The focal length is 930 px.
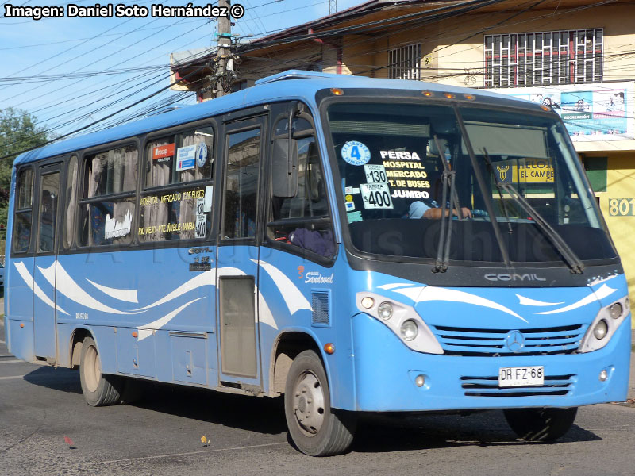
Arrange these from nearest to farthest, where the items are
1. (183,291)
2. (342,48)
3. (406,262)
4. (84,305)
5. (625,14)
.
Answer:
1. (406,262)
2. (183,291)
3. (84,305)
4. (625,14)
5. (342,48)

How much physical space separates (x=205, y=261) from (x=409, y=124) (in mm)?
2472

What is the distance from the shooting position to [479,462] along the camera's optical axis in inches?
269

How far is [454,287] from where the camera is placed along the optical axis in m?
6.69

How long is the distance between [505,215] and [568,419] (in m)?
1.91

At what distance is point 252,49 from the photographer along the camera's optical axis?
2467 centimetres

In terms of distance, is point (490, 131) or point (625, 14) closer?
point (490, 131)

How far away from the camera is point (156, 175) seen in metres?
9.76

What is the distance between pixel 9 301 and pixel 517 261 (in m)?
8.35

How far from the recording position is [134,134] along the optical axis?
1026 cm

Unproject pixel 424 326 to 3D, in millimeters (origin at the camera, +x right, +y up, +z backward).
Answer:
(757, -627, -6574)

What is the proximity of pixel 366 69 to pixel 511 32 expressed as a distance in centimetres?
407

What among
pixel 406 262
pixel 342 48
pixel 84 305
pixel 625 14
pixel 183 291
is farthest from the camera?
pixel 342 48

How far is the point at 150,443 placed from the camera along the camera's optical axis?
26.9ft

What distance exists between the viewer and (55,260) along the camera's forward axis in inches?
462

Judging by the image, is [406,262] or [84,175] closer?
[406,262]

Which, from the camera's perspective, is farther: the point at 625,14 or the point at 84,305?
the point at 625,14

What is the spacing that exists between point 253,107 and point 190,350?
2394 mm

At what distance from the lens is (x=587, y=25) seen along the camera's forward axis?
19.9 metres

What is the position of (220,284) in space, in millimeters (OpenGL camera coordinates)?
(-881, -421, -8406)

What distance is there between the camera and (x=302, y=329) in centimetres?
720

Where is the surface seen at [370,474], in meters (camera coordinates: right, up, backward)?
(0.37, -1.65, -6.46)

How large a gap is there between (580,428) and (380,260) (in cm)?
337
